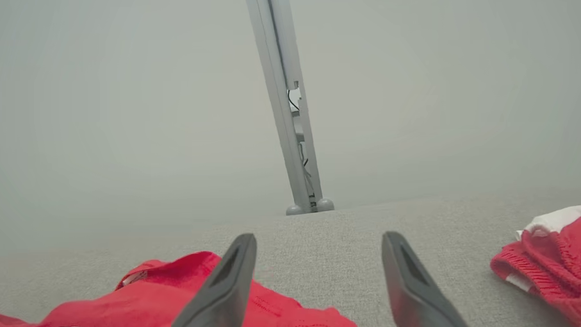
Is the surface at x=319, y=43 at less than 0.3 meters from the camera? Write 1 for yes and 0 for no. 0
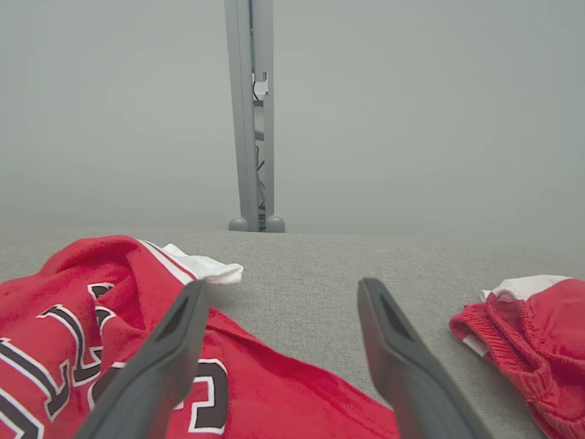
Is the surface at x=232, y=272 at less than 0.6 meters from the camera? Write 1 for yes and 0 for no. 1
